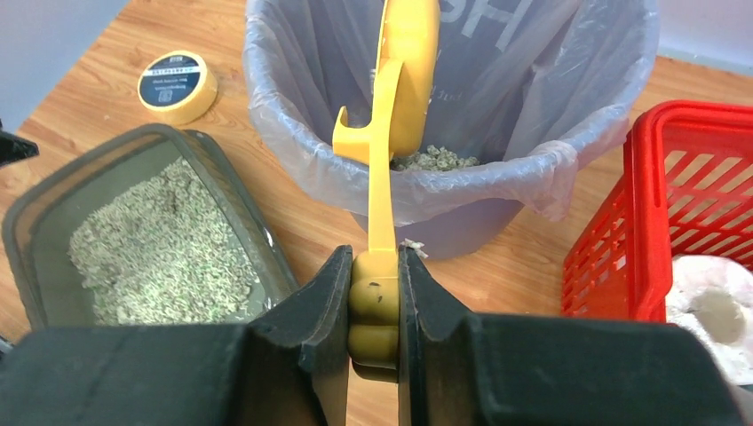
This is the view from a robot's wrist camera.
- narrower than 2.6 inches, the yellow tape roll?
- No.
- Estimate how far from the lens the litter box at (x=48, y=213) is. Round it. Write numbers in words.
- Eighteen inches.
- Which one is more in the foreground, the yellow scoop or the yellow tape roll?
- The yellow scoop.
